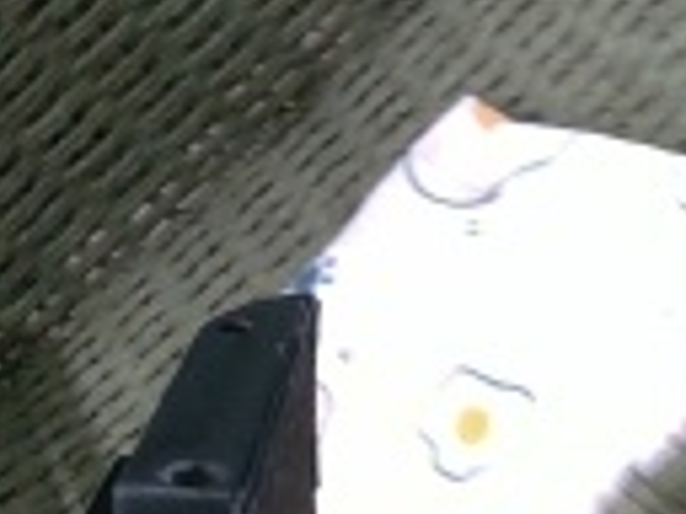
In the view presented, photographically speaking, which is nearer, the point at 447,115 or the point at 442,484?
the point at 442,484

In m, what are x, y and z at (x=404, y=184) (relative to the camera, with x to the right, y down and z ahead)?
(0.018, -0.021, 0.333)

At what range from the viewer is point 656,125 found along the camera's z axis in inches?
12.49

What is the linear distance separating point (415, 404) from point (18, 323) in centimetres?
17.1

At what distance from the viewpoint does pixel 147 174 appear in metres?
0.39

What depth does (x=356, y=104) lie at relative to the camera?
0.39 meters

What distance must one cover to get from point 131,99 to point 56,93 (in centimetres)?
2.4

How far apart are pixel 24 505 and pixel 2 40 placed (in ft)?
0.49

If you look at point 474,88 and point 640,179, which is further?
point 474,88

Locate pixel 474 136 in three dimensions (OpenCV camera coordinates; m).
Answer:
(0.036, -0.033, 0.321)

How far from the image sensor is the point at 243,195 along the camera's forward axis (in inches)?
15.59

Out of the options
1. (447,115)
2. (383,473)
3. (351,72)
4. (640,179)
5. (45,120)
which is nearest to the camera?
(640,179)

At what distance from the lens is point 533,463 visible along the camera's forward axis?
26.9 cm

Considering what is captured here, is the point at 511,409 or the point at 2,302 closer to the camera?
the point at 511,409

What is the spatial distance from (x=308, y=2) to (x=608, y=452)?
191 mm

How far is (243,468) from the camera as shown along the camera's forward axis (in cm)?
7.3

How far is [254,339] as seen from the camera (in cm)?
9.3

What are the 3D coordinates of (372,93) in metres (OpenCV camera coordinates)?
(0.010, -0.054, 0.385)

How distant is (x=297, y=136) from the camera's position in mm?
395

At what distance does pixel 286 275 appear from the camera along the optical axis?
367 millimetres

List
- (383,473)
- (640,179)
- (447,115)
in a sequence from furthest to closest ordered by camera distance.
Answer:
(447,115)
(383,473)
(640,179)

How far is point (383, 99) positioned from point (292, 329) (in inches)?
11.52

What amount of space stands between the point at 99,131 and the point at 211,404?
30.7 cm
